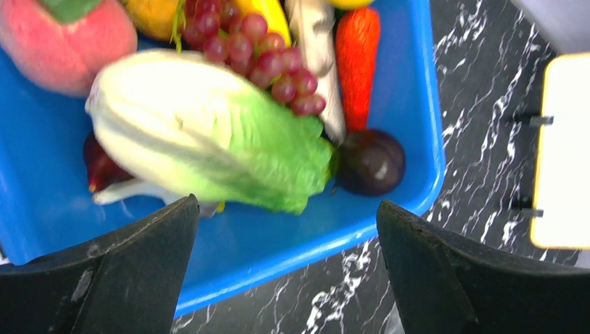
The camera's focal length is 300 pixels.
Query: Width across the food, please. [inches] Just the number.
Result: 3.5
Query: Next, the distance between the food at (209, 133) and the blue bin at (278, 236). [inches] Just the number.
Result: 4.3
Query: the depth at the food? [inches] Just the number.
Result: 6.8
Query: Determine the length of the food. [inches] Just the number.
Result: 5.8
